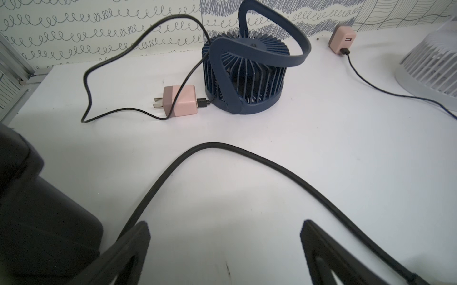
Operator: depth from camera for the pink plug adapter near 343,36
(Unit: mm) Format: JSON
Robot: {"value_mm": 330}
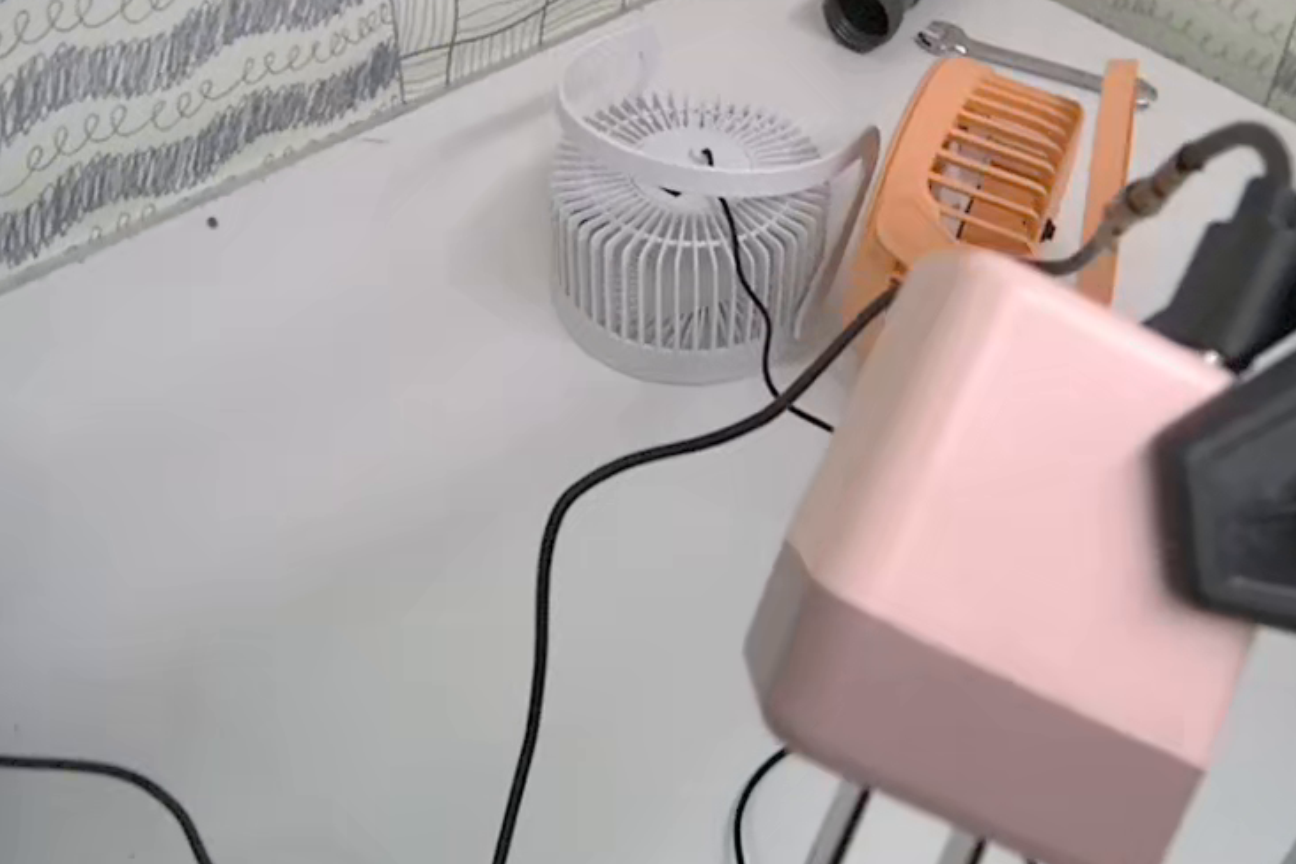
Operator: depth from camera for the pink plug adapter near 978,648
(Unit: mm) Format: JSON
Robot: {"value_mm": 113}
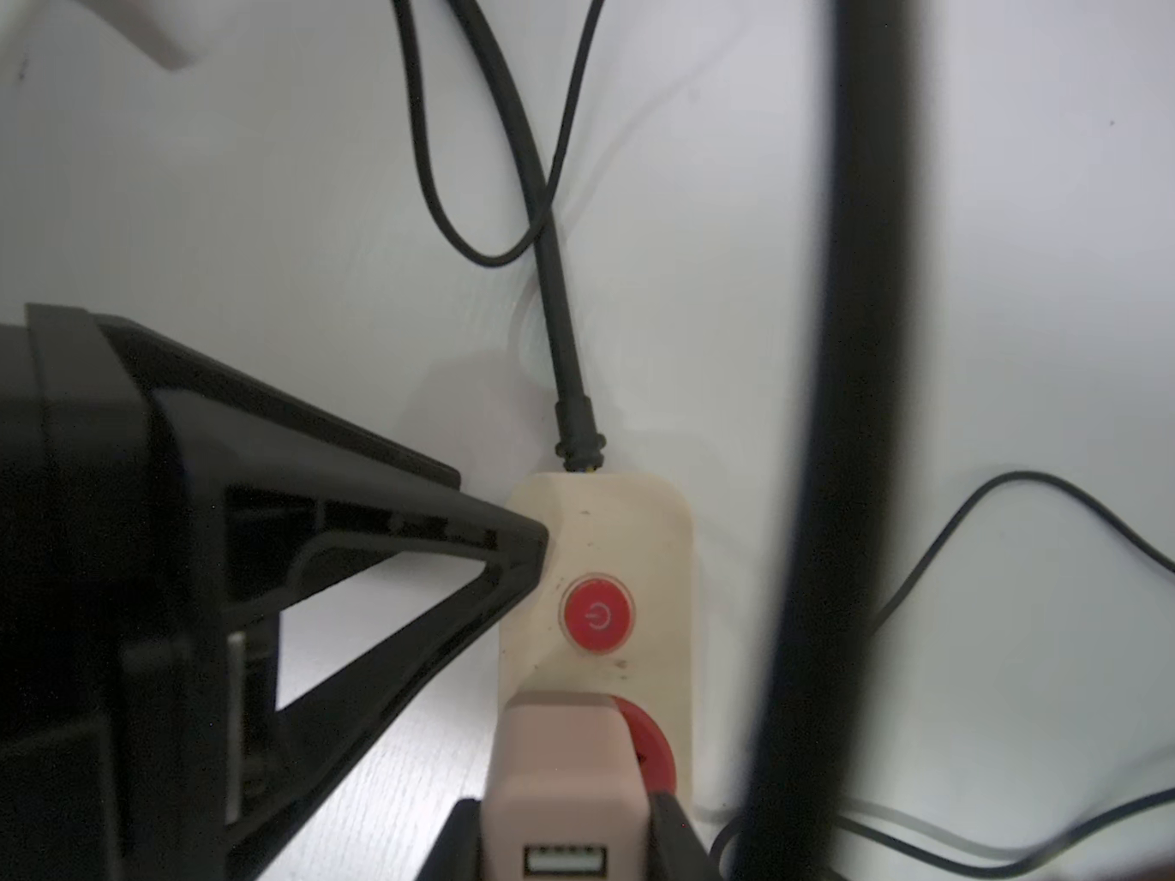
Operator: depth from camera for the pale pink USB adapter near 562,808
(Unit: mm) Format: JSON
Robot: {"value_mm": 79}
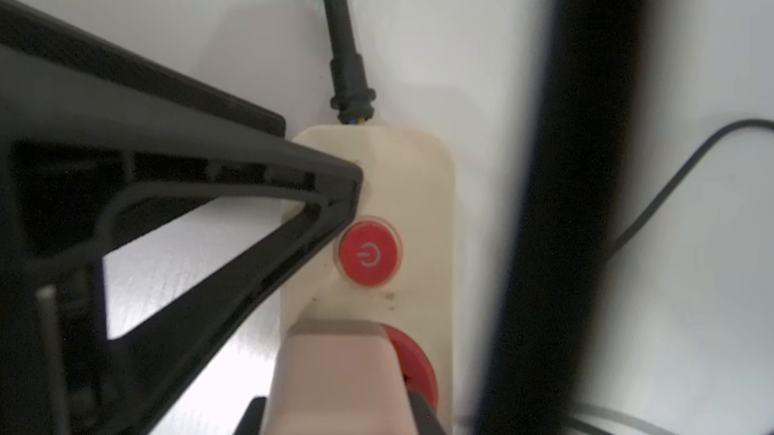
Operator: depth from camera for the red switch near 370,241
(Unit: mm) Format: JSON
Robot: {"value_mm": 110}
